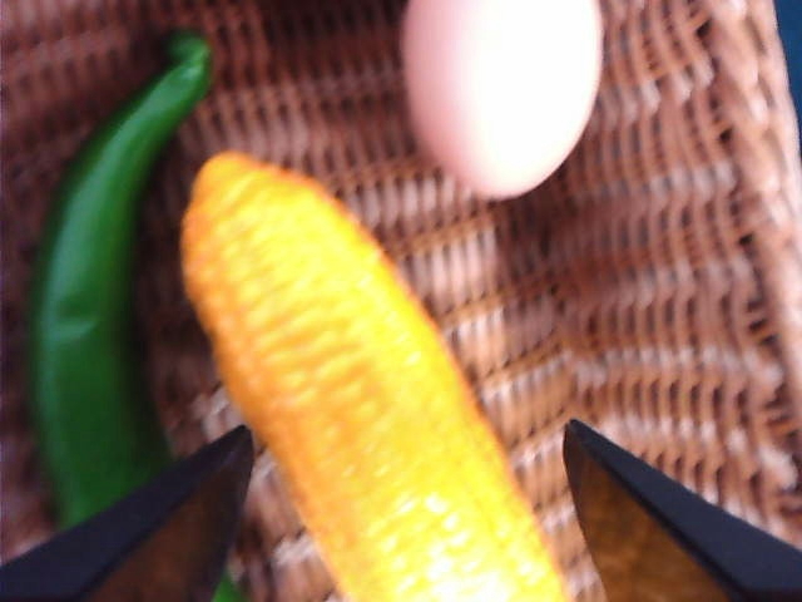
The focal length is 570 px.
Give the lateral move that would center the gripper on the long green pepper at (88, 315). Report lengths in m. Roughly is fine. 0.07 m to the left
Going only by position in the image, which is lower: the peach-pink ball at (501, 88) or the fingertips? The fingertips
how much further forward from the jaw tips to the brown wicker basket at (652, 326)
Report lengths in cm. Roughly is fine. 3 cm
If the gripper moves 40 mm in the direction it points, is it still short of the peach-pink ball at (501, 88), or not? No
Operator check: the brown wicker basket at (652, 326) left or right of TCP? Right
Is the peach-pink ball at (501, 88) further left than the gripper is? No
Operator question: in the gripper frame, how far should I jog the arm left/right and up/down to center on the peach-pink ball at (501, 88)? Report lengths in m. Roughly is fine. 0.02 m to the right; 0.07 m up
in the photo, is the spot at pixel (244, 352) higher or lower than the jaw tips Higher
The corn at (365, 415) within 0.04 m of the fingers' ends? Yes
